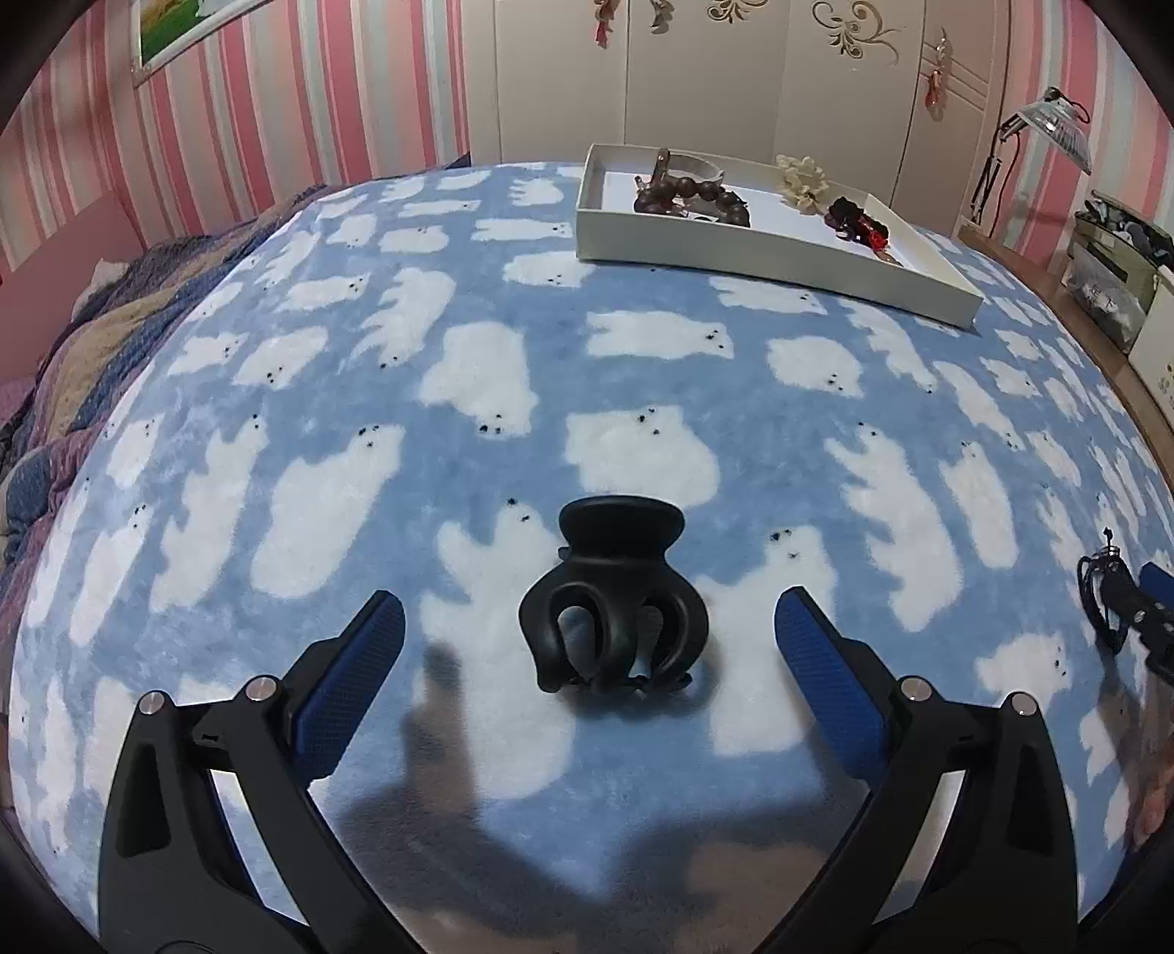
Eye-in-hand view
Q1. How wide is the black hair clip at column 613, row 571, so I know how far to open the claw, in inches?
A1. 1.7

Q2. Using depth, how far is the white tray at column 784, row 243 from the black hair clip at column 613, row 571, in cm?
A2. 24.8

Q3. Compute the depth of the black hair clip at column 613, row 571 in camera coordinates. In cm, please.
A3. 11.1

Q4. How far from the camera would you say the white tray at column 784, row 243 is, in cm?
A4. 24.6

